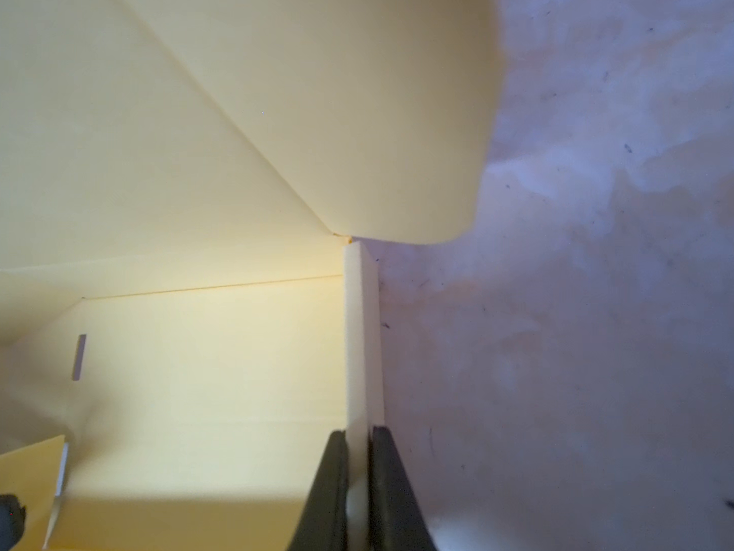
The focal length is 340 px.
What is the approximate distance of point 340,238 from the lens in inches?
4.21

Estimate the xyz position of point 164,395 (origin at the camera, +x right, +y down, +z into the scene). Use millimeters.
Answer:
(-90, 50, 150)

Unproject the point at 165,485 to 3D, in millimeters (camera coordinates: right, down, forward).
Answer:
(-84, 82, 143)

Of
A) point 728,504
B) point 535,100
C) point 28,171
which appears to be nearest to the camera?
point 28,171

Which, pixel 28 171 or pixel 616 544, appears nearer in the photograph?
pixel 28 171

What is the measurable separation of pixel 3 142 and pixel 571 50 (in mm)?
162

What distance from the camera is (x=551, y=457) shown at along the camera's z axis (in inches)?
4.17

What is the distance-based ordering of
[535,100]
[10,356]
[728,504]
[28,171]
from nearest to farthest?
[28,171] → [728,504] → [535,100] → [10,356]

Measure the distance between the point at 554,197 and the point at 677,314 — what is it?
0.046m

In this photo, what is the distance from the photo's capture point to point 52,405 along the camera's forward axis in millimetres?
163

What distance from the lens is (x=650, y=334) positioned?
10.1cm

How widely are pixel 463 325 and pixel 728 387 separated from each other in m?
0.068

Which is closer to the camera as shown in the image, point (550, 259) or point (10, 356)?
point (550, 259)

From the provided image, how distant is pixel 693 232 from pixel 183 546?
206mm

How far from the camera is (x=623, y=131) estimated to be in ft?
0.365

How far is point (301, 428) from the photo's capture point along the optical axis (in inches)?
5.36

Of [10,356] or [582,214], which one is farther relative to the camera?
[10,356]

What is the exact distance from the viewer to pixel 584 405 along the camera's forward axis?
105 mm

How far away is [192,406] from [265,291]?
0.056 meters

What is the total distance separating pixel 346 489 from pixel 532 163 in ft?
0.367

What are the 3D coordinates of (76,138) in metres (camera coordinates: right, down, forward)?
(-0.052, -0.023, 0.058)

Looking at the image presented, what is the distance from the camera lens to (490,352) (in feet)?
0.384

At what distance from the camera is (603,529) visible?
0.325ft
